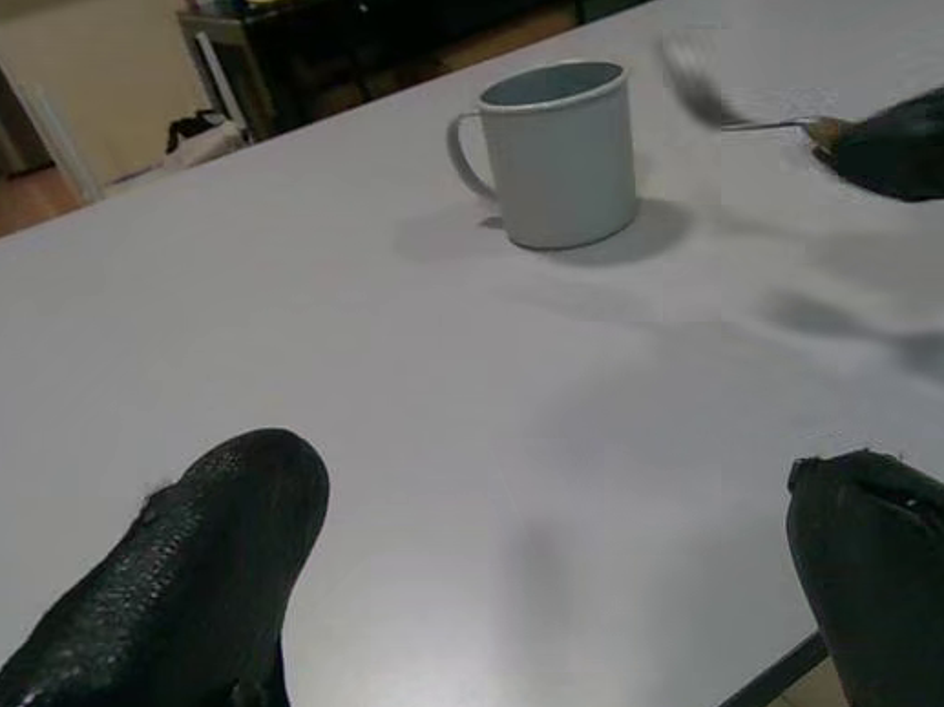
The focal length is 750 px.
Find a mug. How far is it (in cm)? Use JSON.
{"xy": [546, 148], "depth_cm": 35.4}
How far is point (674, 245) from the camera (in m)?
0.393
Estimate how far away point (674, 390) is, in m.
0.299
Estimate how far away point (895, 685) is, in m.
0.076
